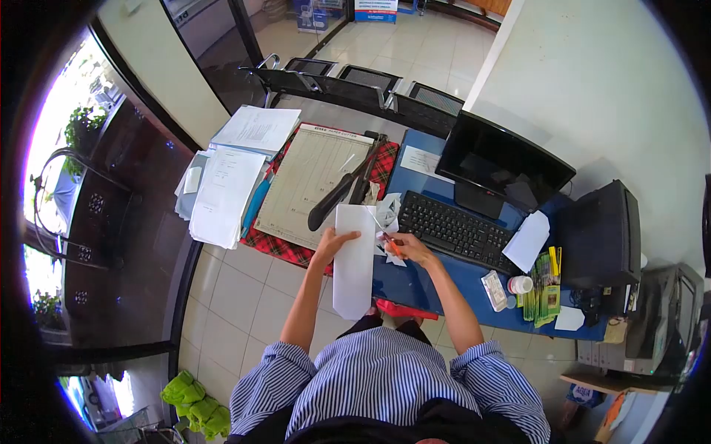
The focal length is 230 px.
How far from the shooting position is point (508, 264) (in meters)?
0.651

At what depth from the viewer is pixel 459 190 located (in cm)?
71.9

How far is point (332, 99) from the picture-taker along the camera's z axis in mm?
1399

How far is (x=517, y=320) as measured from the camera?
2.041 ft

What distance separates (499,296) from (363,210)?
50.3 centimetres

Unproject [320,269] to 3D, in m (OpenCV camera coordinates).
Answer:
(-0.116, 0.097, 0.487)

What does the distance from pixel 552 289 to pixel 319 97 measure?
5.782 feet

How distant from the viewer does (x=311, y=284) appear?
1.522ft

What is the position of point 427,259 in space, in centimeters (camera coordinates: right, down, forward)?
(12.4, 7.8, 50.2)

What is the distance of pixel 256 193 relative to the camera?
671 millimetres

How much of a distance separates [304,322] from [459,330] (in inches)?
12.46

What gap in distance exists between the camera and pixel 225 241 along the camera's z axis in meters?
0.614

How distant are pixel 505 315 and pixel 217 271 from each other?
1.734m

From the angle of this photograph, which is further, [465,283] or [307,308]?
[465,283]

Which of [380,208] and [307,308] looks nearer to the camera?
[307,308]

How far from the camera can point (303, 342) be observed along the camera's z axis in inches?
15.73

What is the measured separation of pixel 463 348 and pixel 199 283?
1.794 meters

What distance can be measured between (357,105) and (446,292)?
135.5cm

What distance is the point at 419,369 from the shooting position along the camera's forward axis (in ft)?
1.299

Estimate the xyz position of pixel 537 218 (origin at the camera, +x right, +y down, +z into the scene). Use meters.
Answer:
(0.596, -0.024, 0.669)
